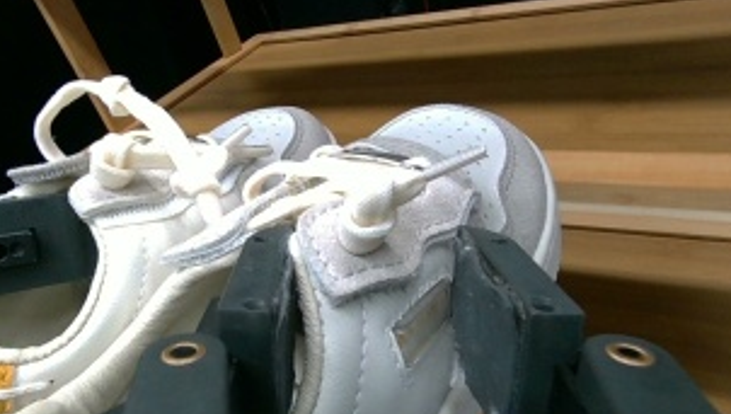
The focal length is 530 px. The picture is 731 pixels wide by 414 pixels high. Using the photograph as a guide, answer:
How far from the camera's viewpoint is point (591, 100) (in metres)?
0.253

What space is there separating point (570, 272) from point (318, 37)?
10.86 inches

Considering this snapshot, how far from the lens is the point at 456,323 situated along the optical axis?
9.6cm

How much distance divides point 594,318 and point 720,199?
21.7 cm

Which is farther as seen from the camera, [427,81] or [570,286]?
[570,286]

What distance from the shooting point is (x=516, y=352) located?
0.072 meters

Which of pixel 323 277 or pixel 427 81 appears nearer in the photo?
pixel 323 277

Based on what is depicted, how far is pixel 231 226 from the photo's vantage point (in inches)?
4.38

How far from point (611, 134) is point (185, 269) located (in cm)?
18.4

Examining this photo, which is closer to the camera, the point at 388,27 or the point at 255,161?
the point at 255,161

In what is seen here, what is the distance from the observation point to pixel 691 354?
0.333m

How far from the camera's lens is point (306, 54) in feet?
1.368

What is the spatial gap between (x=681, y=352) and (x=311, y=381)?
1.094 ft

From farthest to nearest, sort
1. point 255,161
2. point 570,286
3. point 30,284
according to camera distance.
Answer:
1. point 570,286
2. point 255,161
3. point 30,284

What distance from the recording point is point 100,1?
4.359 feet

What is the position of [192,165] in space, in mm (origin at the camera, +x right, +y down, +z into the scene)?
(-49, -12, 147)

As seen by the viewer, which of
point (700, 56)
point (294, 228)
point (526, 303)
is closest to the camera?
point (526, 303)

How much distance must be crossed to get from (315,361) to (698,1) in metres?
0.341

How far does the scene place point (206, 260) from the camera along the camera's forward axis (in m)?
0.108

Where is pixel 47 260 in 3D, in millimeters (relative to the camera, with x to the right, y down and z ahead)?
(-82, 14, 129)

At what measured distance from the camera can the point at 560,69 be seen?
28.9cm

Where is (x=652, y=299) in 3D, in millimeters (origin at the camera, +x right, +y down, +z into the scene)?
(198, 64, 375)
